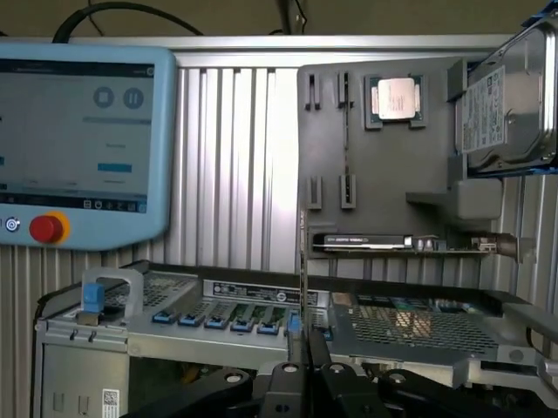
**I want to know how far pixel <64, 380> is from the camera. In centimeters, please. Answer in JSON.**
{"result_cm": 24.9}

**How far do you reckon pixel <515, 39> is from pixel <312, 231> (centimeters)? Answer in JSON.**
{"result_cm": 24.5}

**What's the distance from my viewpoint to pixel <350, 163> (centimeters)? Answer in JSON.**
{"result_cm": 38.1}

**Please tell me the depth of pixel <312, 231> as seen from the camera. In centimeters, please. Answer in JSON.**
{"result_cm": 37.9}

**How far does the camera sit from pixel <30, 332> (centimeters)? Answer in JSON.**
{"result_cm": 42.1}

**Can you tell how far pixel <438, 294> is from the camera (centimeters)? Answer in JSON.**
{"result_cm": 36.7}

